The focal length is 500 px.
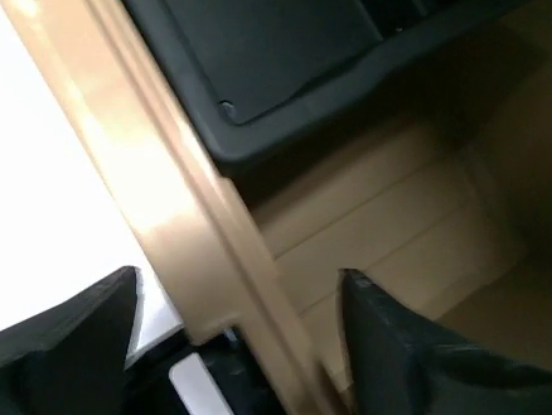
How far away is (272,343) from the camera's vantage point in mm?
125

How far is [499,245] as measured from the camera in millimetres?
322

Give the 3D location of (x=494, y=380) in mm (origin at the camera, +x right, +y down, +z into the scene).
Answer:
(29, 23, 66)

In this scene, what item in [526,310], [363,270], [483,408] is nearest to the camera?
[483,408]

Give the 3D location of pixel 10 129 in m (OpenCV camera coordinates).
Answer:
(-0.150, -0.044, 0.274)

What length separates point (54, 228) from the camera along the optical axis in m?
0.274

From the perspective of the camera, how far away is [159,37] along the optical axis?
0.168 meters

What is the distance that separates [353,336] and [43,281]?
0.209 meters

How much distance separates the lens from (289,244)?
300 mm

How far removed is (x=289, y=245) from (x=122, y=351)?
18.1 centimetres

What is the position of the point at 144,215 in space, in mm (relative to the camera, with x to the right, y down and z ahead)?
(-33, 2, 121)

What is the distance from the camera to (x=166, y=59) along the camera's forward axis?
0.167 m

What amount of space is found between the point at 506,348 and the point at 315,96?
153 mm

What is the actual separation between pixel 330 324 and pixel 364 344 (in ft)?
0.640

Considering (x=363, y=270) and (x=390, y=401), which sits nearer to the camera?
(x=390, y=401)

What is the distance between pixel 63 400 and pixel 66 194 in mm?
208

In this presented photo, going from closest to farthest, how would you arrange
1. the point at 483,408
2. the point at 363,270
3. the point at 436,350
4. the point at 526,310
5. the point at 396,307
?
the point at 483,408 < the point at 436,350 < the point at 396,307 < the point at 526,310 < the point at 363,270

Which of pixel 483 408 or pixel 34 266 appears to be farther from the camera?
pixel 34 266

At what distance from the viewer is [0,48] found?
27.8cm

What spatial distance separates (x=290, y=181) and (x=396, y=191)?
0.071 metres

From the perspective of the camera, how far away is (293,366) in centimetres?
12.6

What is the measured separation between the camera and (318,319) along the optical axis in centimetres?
30.0

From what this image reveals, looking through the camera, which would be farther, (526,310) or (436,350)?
(526,310)
